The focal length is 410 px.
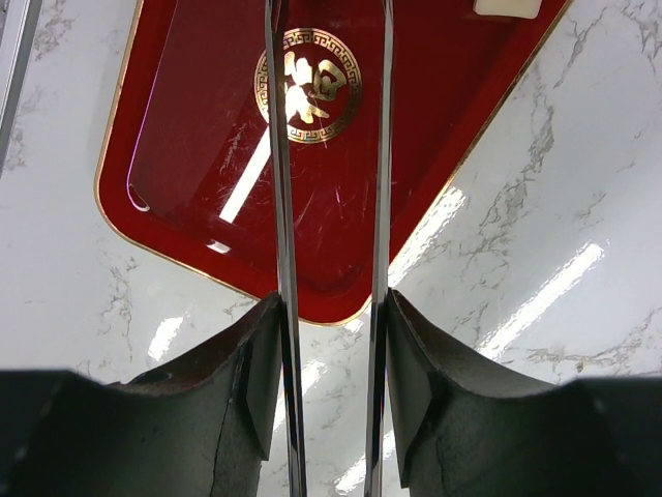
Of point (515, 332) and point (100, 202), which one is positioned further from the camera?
point (515, 332)

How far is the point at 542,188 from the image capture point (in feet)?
0.74

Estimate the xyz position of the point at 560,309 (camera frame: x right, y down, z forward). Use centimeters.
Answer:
(14.4, 3.8, 25.9)

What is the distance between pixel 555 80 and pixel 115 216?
0.809 ft

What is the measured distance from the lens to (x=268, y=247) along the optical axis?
0.25 metres

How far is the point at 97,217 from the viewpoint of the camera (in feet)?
0.82

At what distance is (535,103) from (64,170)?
0.876 ft

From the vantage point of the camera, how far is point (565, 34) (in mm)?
192

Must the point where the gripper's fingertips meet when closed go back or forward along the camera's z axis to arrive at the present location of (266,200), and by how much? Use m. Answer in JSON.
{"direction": "forward", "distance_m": 0.088}

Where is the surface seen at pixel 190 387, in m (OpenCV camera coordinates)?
(-0.023, 0.022, 0.063)

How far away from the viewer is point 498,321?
266mm

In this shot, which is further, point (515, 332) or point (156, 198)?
point (515, 332)

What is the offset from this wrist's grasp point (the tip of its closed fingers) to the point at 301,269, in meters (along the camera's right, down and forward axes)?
(-0.021, -0.006, 0.106)

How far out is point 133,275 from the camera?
0.882 feet

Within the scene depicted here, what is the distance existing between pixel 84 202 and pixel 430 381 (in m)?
0.25

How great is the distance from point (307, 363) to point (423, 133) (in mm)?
177

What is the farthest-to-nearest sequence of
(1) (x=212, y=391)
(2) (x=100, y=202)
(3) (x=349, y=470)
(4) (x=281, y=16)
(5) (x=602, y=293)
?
(3) (x=349, y=470)
(5) (x=602, y=293)
(2) (x=100, y=202)
(4) (x=281, y=16)
(1) (x=212, y=391)

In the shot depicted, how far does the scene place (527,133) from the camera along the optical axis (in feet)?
0.70

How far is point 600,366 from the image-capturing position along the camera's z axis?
0.911ft

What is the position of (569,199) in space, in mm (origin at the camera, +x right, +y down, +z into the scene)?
(131, -29, 227)

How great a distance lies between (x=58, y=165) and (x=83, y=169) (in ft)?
0.05

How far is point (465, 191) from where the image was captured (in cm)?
22.9

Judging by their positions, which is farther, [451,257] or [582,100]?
[451,257]

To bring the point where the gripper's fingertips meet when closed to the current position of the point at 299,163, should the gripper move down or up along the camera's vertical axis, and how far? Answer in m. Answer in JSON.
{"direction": "up", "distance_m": 0.067}

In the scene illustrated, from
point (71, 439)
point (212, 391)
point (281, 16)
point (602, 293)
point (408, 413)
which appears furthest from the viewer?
point (602, 293)

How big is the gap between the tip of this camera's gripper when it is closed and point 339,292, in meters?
0.11

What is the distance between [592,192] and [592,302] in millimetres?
76
